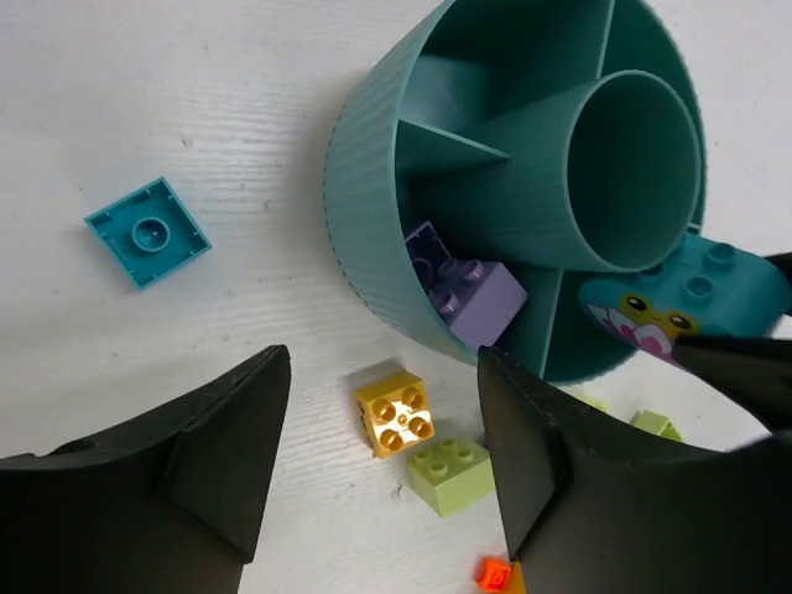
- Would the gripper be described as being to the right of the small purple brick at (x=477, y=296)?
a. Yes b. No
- b.
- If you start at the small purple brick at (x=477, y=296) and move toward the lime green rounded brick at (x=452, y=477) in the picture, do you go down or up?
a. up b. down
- b.
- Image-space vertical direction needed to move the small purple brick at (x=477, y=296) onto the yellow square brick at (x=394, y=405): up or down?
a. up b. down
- b.
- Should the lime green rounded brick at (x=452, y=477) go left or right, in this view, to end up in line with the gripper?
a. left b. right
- a.
